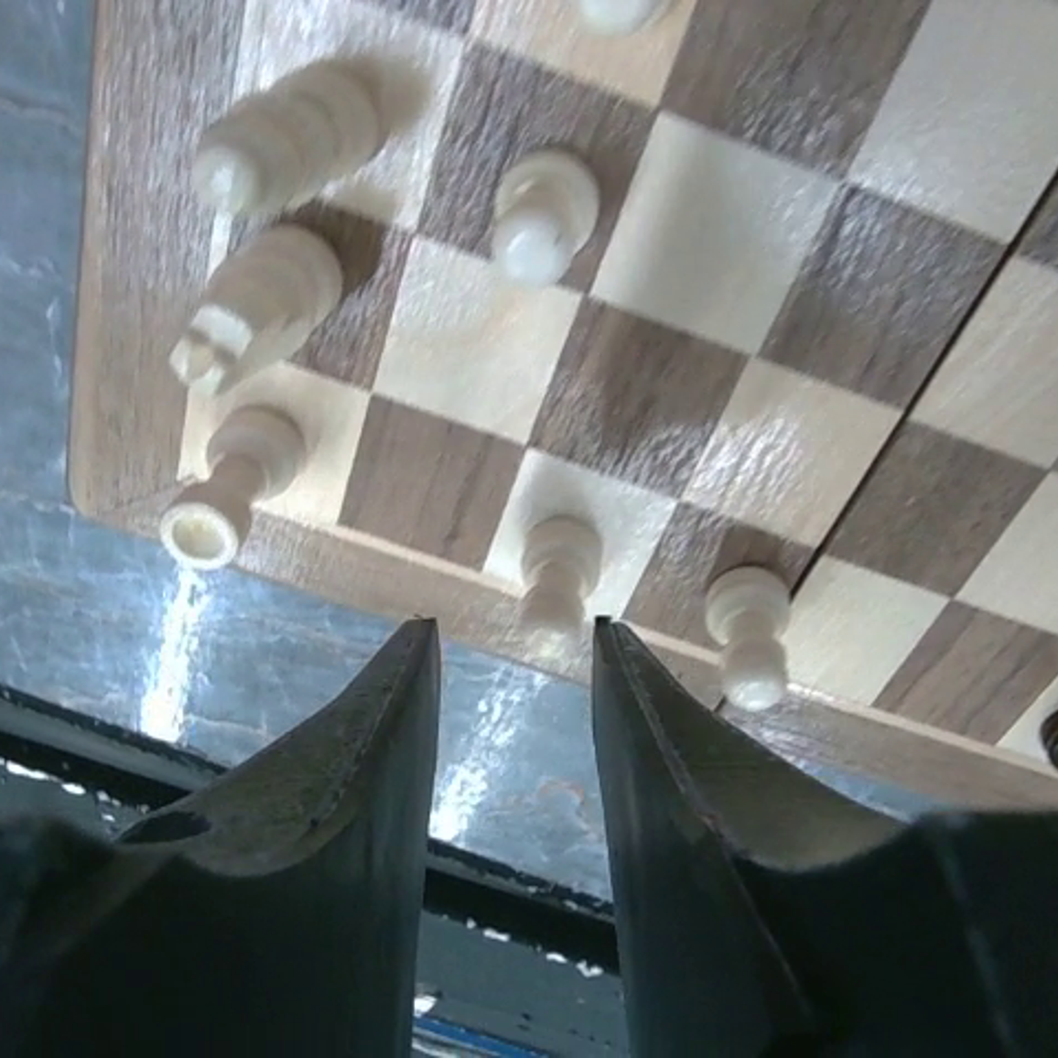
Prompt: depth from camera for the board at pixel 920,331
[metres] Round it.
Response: 0.15 m

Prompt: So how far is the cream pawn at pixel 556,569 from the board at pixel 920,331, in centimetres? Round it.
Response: 7 cm

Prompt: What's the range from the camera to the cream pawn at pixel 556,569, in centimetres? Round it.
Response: 18 cm

